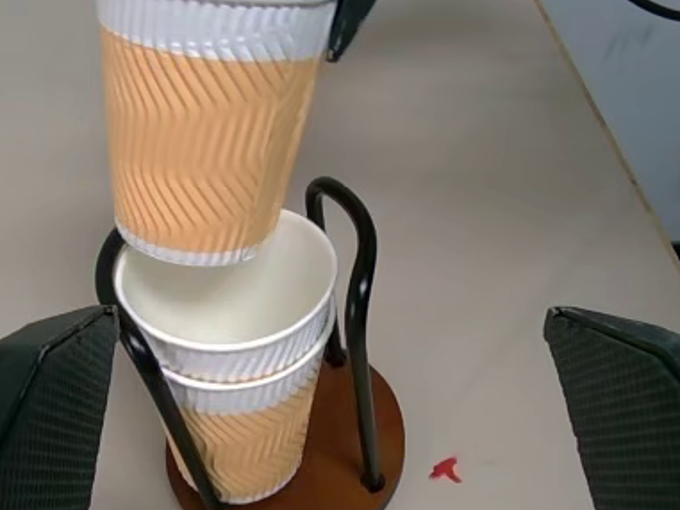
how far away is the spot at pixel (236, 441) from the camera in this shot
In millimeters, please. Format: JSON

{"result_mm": 232}

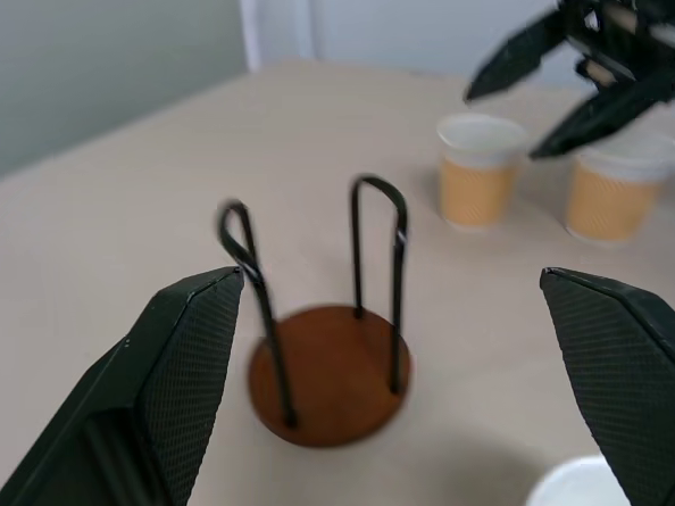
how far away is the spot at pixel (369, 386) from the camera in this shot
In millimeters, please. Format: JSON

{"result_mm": 266}

